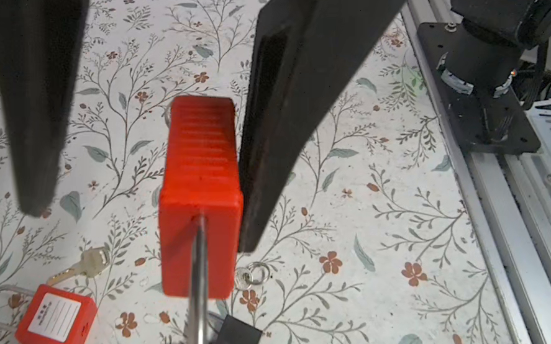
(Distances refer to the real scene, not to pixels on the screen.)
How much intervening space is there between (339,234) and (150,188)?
175 mm

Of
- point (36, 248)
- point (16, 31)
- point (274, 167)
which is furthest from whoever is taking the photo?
point (36, 248)

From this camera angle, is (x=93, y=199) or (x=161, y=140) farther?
(x=161, y=140)

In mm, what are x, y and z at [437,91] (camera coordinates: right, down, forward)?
(176, -88, 508)

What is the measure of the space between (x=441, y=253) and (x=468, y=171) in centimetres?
9.9

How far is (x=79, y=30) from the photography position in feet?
0.391

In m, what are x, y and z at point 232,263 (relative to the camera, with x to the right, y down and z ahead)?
(-0.013, 0.023, 0.115)

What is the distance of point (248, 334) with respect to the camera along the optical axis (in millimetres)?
313

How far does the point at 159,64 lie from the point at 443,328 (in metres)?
0.384

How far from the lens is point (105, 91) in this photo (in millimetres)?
462

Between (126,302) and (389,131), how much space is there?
301mm

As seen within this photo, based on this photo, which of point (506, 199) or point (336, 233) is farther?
point (506, 199)

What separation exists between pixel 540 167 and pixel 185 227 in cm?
43.1

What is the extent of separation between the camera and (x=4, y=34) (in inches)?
3.18

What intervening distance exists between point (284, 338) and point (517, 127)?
311 millimetres

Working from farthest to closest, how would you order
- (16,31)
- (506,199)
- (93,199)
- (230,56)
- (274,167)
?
(230,56)
(506,199)
(93,199)
(274,167)
(16,31)

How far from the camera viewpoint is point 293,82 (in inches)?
3.82

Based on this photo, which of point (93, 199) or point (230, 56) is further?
point (230, 56)

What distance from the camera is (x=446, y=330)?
1.129 feet

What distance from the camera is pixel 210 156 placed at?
11.6cm

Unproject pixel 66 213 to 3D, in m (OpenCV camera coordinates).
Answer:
(-0.194, 0.036, 0.362)

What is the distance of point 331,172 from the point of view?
1.384 ft

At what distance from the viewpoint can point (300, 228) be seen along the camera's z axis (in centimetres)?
38.1
